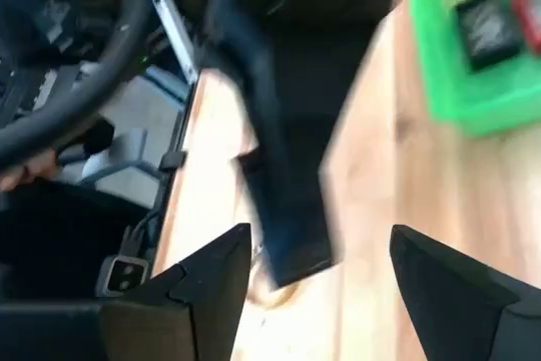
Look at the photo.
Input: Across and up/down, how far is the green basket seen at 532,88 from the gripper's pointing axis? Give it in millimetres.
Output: 119 to the right and 42 up
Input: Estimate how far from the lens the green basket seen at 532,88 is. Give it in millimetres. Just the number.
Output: 173
